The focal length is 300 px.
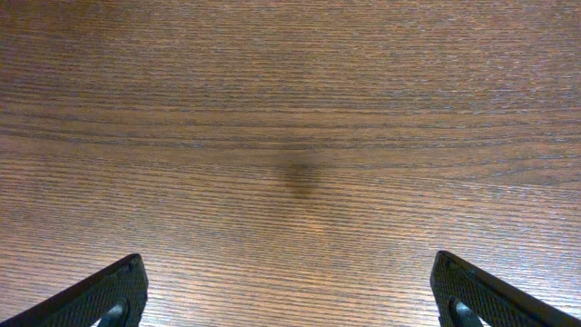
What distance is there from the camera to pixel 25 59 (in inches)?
6.67

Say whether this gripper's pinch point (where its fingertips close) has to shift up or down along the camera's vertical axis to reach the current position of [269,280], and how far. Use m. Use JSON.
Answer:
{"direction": "down", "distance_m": 0.025}

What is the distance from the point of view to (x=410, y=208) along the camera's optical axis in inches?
5.80

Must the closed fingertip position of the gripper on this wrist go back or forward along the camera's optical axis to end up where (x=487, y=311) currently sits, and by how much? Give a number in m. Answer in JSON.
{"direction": "back", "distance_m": 0.026}

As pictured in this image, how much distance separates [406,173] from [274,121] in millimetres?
73

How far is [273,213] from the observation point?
15.2cm

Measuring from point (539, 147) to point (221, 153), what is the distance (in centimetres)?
16.2

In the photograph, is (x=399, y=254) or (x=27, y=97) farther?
(x=27, y=97)

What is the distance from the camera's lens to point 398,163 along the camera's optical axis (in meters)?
0.150

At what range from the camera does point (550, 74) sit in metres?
0.149

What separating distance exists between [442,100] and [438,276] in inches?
3.77

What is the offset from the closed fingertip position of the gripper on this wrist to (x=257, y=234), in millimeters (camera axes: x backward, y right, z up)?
(-56, -17, -2)

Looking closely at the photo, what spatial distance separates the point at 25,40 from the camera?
17.1 centimetres

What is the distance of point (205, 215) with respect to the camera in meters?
0.154

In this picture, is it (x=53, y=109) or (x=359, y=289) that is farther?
(x=53, y=109)

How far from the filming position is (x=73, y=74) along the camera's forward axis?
16.7cm

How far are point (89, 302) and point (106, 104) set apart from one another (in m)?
0.128

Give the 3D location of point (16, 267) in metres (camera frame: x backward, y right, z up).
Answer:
(-0.158, -0.149, -0.056)

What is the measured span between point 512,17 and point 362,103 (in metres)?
0.091

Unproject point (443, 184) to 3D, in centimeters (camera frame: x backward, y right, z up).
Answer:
(-14.7, 7.6, -1.0)

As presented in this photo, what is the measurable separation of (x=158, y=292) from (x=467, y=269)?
0.469 feet

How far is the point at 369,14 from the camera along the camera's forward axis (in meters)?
0.158

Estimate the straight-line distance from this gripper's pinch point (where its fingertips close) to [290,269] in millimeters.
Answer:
57

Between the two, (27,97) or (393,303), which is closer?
(393,303)

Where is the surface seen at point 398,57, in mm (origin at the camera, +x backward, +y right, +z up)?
(-155, 57, 56)
